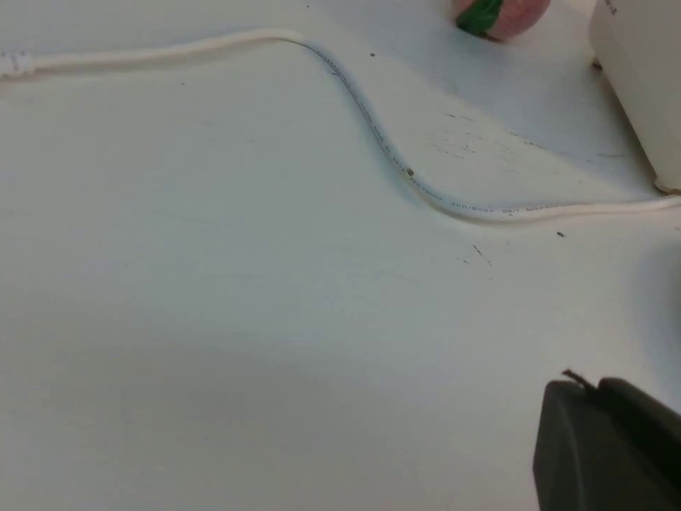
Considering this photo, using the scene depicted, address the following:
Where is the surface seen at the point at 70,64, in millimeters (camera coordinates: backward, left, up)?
(-314, 131, 93)

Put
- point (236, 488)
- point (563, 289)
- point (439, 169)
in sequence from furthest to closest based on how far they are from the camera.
point (439, 169) → point (563, 289) → point (236, 488)

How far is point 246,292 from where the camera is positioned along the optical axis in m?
0.252

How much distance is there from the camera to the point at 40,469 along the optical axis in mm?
182

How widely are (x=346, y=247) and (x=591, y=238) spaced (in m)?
0.155

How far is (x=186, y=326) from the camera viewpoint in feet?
0.761

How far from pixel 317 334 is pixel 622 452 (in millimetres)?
166

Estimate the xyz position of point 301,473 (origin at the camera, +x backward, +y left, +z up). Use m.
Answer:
(-0.208, 0.013, -0.071)

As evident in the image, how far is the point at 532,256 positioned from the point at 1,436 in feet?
0.820

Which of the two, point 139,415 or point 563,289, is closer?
point 139,415

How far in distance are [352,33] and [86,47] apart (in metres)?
0.182

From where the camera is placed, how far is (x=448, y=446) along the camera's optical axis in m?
0.234

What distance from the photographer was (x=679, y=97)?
393mm

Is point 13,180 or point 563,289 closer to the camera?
point 13,180

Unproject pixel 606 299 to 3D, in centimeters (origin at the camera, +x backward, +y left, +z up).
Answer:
(-32.5, -13.4, -2.2)

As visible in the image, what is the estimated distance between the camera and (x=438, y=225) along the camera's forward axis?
323 millimetres

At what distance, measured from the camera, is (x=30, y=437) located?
0.614 ft

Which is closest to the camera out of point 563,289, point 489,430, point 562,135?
point 489,430

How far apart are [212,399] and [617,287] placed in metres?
0.226

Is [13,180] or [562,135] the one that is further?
[562,135]

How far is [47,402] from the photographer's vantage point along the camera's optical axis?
19.6 cm

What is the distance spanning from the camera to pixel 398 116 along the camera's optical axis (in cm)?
38.4

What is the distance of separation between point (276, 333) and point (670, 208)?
0.975 ft
